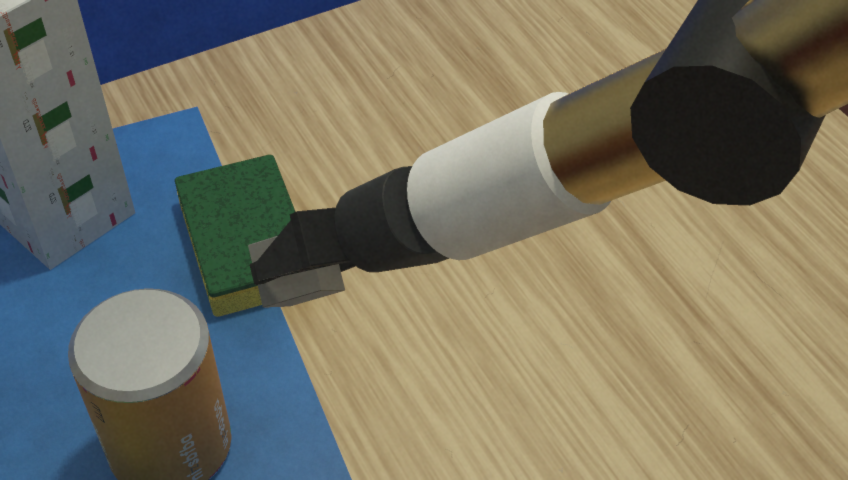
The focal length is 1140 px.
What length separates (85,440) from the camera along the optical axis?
2.256 ft

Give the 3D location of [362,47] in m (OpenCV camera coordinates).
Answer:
(-0.050, -0.158, 0.931)

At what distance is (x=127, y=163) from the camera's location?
33.10 inches

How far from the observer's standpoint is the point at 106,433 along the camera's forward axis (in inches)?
24.25

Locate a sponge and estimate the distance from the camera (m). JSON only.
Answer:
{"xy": [231, 224], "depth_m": 0.766}

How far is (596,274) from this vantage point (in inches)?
30.58

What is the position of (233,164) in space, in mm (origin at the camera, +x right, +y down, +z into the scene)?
(-135, -53, 802)

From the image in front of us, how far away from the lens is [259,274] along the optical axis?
0.523 m

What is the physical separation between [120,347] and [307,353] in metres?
0.159

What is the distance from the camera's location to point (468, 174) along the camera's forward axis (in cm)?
43.1

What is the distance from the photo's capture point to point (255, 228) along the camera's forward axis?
30.06 inches

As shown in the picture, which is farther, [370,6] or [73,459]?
[370,6]

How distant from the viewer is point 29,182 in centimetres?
71.5

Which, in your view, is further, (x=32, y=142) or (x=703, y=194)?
(x=32, y=142)

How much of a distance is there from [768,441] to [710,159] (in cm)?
38.2

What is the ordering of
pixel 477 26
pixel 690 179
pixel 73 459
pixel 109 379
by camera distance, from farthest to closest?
pixel 477 26, pixel 73 459, pixel 109 379, pixel 690 179

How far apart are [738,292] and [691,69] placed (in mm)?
455

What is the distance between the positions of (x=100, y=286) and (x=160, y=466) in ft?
0.584
